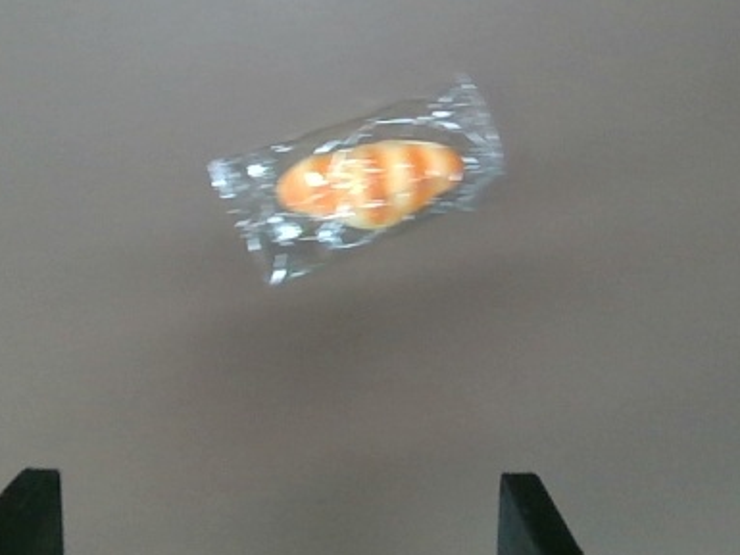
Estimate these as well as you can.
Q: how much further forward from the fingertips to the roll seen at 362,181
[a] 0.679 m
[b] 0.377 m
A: b
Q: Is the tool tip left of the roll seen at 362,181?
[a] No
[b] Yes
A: b
